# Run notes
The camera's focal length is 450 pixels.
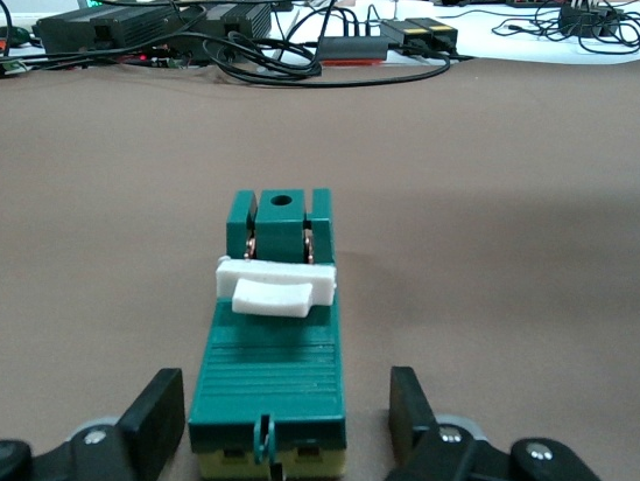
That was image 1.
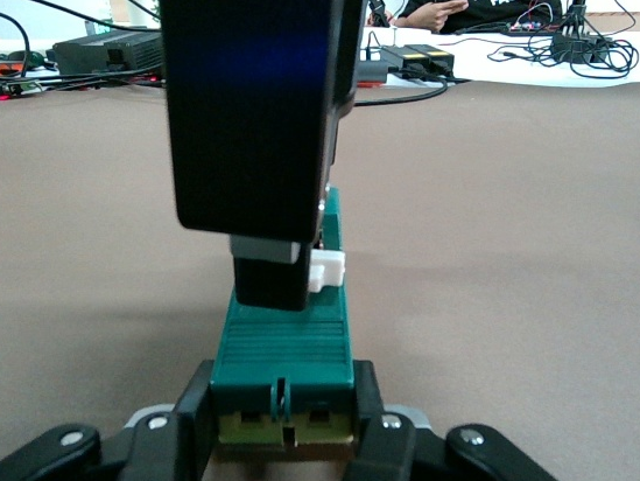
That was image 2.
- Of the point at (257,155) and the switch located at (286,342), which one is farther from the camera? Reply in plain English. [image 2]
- Of the switch located at (286,342) and the point at (257,155), the camera is farther from the switch located at (286,342).
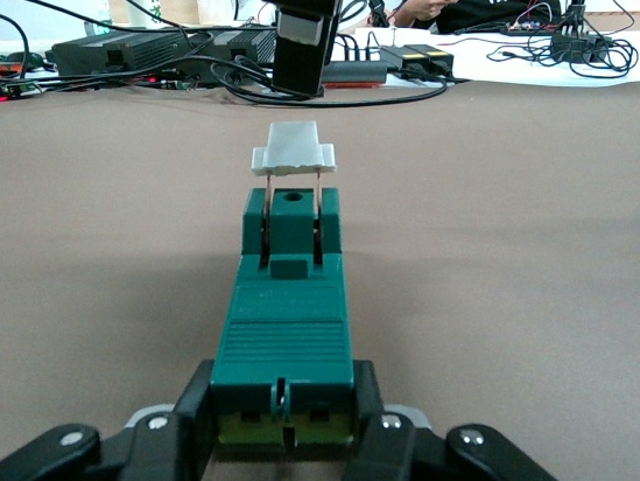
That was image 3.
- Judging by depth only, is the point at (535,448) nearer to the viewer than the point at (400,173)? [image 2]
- Yes.
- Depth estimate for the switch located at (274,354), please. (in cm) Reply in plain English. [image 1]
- The z-distance from the camera to the switch located at (274,354) is 14.0 centimetres.
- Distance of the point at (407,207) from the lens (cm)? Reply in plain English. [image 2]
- The camera is separated from the point at (407,207) by 29.6 centimetres.
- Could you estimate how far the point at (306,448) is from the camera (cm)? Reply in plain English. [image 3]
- The distance from the camera to the point at (306,448) comes out to 14.7 centimetres.
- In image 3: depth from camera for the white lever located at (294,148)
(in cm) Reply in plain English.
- The scene depth at the white lever located at (294,148) is 21.0 centimetres.
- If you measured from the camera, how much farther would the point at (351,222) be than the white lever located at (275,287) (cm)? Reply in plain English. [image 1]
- The additional distance from the camera to the point at (351,222), beyond the white lever located at (275,287), is 11.9 centimetres.
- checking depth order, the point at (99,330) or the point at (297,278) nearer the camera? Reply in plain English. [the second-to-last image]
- Of the point at (99,330) and the point at (297,278), the one in front from the camera's view is the point at (297,278).
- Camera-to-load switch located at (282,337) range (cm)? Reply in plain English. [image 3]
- The scene depth at the load switch located at (282,337) is 14.8 centimetres.
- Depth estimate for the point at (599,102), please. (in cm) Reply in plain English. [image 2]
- The depth of the point at (599,102) is 51.9 centimetres.
